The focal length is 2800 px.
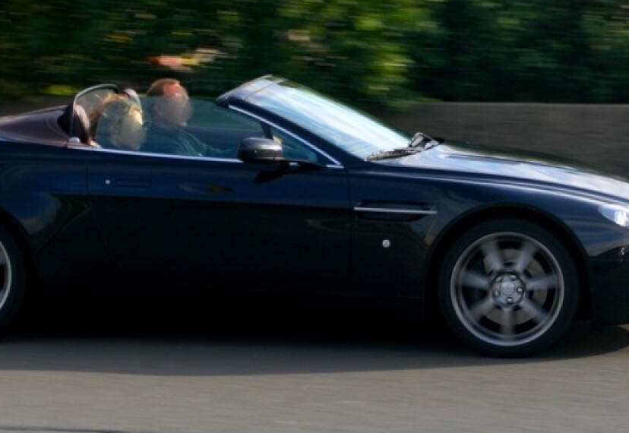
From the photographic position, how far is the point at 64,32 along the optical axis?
2151 cm

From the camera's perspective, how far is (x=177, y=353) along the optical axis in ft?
43.6

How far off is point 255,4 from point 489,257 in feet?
26.5

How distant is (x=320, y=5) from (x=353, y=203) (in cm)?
785

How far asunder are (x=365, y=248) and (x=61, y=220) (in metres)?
1.48

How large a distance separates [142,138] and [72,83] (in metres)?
7.92

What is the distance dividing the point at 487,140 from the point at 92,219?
25.6ft

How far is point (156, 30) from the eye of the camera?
69.3ft

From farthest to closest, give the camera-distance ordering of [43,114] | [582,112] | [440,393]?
[582,112], [43,114], [440,393]

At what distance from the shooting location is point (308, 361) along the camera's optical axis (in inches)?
512

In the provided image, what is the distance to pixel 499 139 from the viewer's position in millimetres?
20679

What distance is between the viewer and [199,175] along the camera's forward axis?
13.2 m

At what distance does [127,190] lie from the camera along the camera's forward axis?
13.3m

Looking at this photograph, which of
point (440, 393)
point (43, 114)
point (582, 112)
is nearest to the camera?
point (440, 393)

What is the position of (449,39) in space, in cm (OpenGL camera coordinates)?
(110, 145, -2285)

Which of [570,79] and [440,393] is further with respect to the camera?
[570,79]

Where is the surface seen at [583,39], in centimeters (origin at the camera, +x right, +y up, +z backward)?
(220, 145, -2293)

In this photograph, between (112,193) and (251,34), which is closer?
(112,193)

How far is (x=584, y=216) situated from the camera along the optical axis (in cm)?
1286

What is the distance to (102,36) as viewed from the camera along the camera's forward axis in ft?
68.7

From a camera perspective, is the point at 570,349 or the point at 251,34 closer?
the point at 570,349

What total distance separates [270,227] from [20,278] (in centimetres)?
128

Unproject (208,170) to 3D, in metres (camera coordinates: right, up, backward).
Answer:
(-0.50, 0.22, -13.23)
